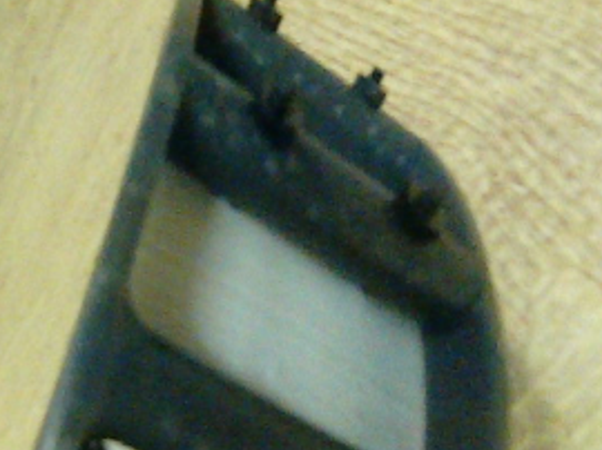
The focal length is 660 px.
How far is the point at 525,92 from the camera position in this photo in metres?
0.115

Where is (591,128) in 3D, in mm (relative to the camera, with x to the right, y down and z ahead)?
(40, -14, 106)

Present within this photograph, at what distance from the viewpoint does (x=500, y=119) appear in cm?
11.7

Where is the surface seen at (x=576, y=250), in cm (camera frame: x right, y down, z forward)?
(3.7, 0.4, 10.3)

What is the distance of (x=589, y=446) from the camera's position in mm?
94

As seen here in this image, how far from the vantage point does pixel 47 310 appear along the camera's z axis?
0.218m

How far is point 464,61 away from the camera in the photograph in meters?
0.125

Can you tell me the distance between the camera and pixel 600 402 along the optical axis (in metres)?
0.095

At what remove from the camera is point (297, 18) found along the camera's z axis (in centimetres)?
16.2

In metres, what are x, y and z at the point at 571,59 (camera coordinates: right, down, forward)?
(0.039, -0.025, 0.112)

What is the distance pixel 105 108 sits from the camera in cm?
22.7

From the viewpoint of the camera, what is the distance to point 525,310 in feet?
0.346
